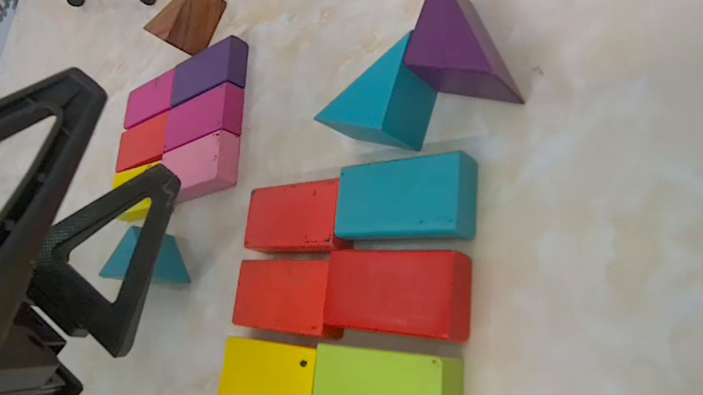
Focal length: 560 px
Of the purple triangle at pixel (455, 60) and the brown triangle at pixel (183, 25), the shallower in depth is the purple triangle.
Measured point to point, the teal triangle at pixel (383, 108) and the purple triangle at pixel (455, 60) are 3.5 cm apart.
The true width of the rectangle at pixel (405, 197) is 3.0 cm.
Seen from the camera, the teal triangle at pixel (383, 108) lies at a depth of 22.8 cm.
